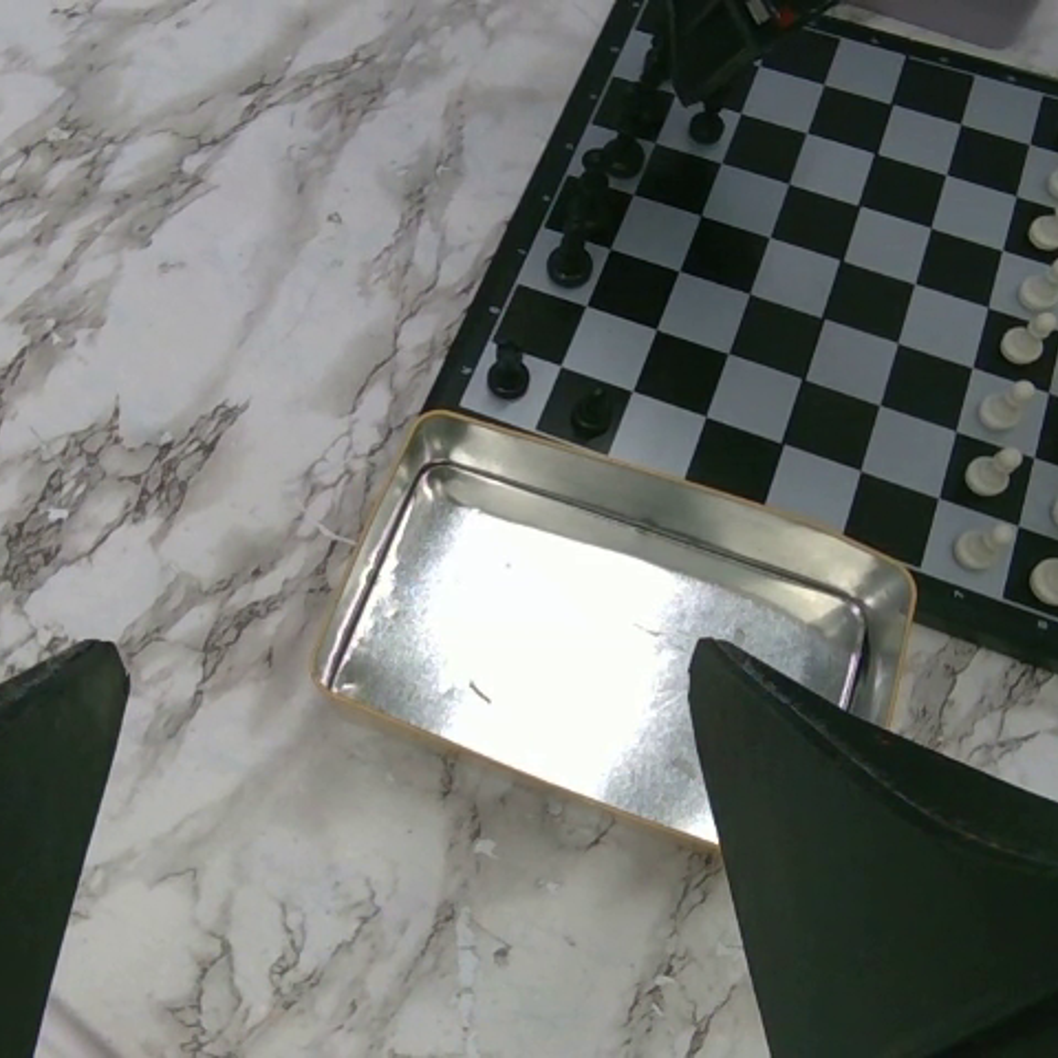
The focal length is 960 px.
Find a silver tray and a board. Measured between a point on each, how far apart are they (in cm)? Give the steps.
Silver tray: pixel (554, 563), depth ≈ 38.5 cm
Board: pixel (794, 309), depth ≈ 40.7 cm
Offset across the image ≈ 15.1 cm
Depth offset = 40.7 − 38.5 = 2.2 cm
Total distance = √(offset across the image² + depth offset²) = √(15.1² + 2.2²) = 15.3 cm
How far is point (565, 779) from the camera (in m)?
0.356
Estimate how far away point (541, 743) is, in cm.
36.1
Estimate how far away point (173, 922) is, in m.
0.346
